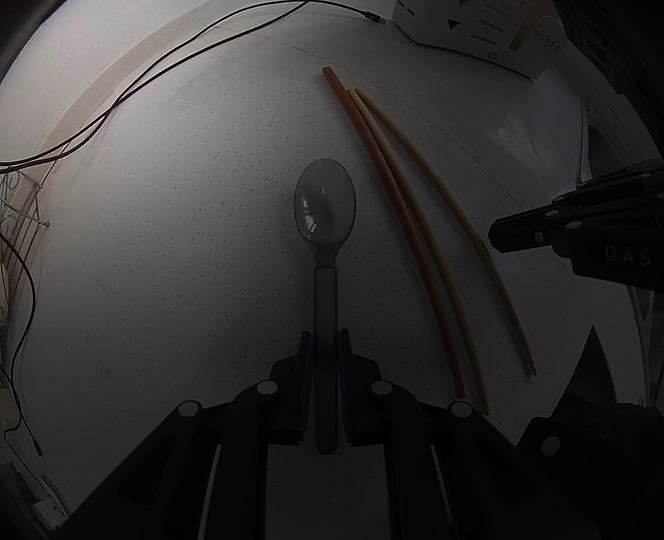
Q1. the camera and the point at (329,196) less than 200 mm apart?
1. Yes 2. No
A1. 1. Yes

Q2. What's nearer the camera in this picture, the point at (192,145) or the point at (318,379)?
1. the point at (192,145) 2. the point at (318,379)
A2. 2. the point at (318,379)

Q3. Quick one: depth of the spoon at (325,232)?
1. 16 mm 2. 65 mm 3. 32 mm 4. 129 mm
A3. 4. 129 mm

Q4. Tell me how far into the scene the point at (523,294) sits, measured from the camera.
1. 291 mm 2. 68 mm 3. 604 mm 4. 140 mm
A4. 4. 140 mm

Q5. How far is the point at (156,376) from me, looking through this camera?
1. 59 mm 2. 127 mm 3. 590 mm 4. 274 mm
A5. 2. 127 mm

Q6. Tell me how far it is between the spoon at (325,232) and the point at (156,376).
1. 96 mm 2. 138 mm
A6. 2. 138 mm

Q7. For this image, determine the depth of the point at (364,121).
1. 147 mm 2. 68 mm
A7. 1. 147 mm

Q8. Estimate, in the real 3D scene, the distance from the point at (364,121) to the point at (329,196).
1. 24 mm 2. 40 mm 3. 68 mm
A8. 3. 68 mm

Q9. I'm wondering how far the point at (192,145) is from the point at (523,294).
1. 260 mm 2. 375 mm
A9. 1. 260 mm

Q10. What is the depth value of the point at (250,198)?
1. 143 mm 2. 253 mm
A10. 1. 143 mm

